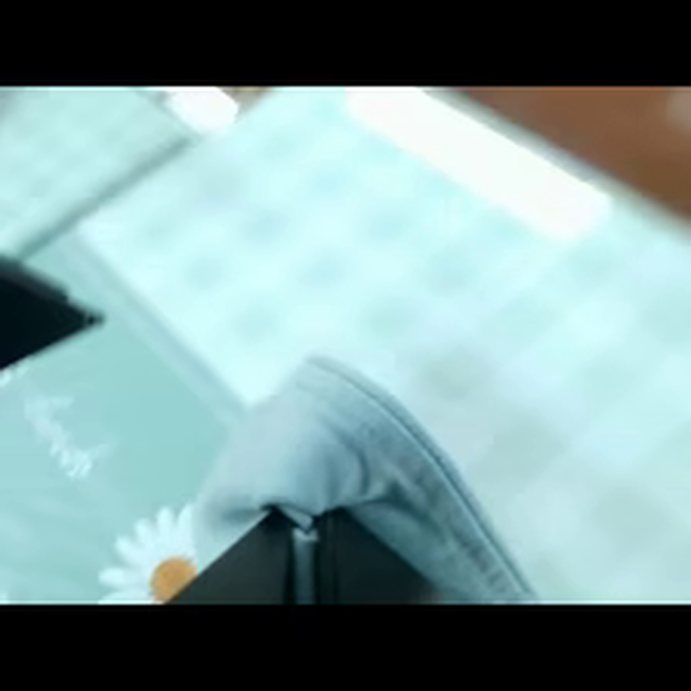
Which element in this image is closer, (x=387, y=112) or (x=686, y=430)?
(x=686, y=430)

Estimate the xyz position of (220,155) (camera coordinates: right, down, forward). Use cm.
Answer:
(-7.9, -22.8, 70.7)

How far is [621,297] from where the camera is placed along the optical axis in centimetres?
53.6

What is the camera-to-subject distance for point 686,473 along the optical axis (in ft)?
1.526

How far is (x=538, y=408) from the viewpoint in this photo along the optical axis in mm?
511

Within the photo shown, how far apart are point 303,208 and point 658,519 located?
38.9 cm

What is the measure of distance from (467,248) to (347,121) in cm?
19.5

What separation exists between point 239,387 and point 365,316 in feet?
0.390

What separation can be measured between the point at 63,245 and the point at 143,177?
0.106 metres

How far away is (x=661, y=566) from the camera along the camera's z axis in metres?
0.442

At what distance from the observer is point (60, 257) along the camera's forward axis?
0.697 metres

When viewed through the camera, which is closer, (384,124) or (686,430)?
(686,430)

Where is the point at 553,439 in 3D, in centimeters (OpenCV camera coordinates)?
(17.8, 3.9, 49.7)

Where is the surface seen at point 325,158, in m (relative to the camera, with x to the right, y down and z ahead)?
(0.024, -0.213, 0.669)

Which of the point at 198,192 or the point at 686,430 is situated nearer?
the point at 686,430

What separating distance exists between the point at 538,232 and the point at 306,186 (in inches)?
8.44

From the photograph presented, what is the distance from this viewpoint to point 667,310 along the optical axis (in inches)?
20.57

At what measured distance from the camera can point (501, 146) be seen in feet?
2.042

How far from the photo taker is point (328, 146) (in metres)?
0.675

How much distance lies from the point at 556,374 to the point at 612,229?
13.6cm

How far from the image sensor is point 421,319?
0.567 m
